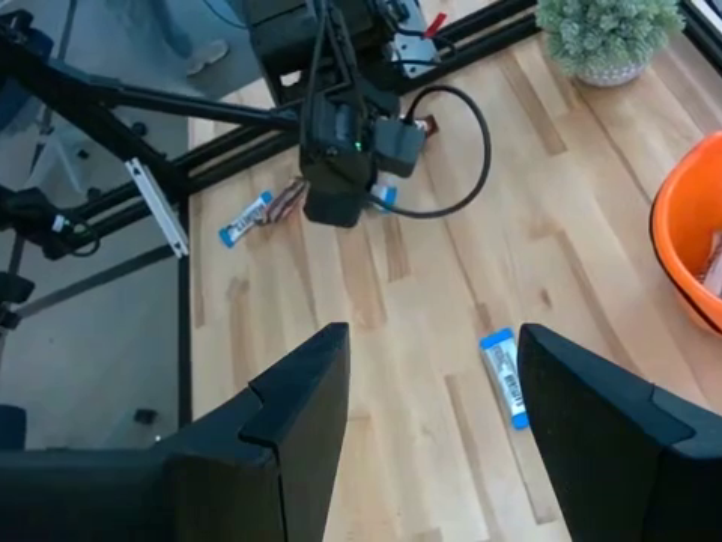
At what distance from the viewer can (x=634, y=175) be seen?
1.685ft

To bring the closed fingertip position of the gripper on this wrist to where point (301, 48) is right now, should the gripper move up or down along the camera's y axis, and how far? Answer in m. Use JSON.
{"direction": "up", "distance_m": 0.207}

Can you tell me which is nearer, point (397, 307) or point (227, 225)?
point (397, 307)

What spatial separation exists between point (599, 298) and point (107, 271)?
85.64 inches

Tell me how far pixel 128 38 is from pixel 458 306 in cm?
294.6

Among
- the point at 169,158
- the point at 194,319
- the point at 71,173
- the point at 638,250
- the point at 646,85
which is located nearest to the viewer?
the point at 638,250

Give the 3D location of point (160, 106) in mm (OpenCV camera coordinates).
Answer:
(-260, -215, 656)

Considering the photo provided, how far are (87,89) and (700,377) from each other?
2.419 feet

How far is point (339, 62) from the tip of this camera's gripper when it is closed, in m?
0.374

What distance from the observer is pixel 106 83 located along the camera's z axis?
24.59 inches

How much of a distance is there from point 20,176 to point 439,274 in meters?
2.830

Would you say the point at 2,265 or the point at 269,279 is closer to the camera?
the point at 269,279

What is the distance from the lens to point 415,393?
0.517 metres

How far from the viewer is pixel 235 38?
2.518 metres

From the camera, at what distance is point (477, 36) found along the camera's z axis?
686 mm

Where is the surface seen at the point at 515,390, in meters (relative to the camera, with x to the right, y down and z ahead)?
(0.150, 0.116, 0.466)

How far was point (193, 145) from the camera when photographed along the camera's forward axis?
0.854 meters

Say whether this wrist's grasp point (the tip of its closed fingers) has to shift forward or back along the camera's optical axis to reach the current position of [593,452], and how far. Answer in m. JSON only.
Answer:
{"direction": "back", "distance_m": 0.036}

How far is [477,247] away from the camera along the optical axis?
1.827 feet

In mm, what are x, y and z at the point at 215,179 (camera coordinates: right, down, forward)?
(-226, -143, 790)

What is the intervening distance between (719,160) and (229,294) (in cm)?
57.6

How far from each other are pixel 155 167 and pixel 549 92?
0.565 m

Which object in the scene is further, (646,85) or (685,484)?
(646,85)

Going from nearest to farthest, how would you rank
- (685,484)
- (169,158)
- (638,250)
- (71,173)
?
(685,484) < (638,250) < (169,158) < (71,173)

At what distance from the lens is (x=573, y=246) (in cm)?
51.0

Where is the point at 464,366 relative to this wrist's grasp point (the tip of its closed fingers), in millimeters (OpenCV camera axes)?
(89, 82, 399)

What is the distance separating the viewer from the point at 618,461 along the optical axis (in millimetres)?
65
